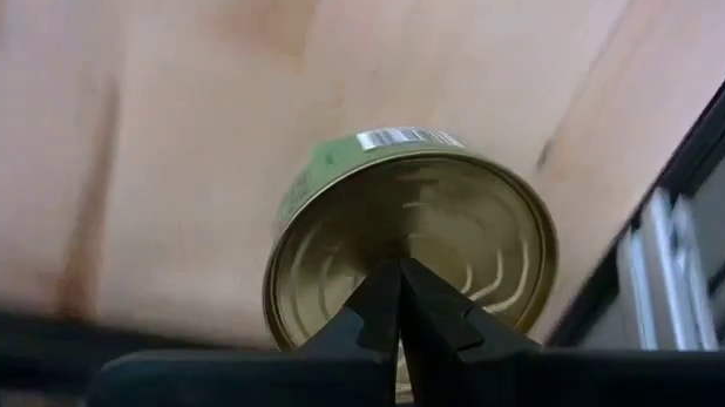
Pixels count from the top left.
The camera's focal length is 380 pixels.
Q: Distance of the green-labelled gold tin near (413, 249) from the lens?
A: It's about 11.1 centimeters away.
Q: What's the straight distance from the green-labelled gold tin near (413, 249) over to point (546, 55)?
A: Looks like 7.4 centimeters.
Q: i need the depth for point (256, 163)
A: I'd say 12.2 centimeters.
